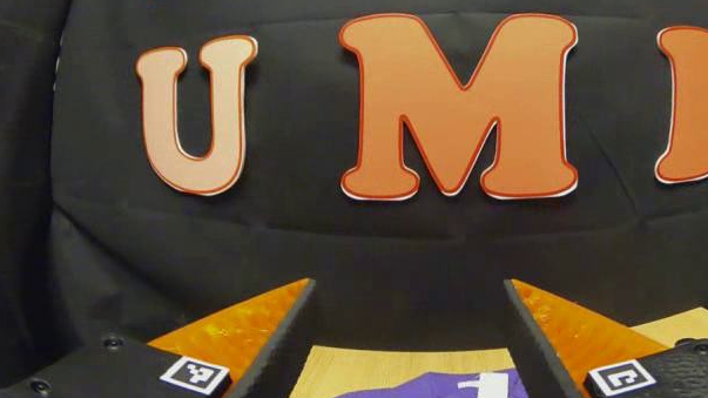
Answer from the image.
<question>whats closer to the camera the light wooden table near (x=364, y=370) or the point at (x=166, y=341)</question>
<answer>the point at (x=166, y=341)</answer>
<question>Is the point at (x=234, y=329) in excess of 30 centimetres from the lens?</question>
<answer>nope</answer>
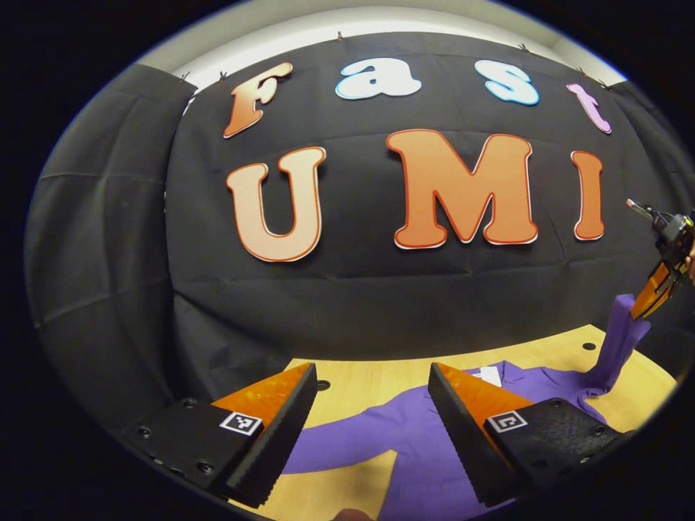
<question>Is the point at (x=217, y=384) in excess of 32 centimetres from the lens?</question>
<answer>yep</answer>
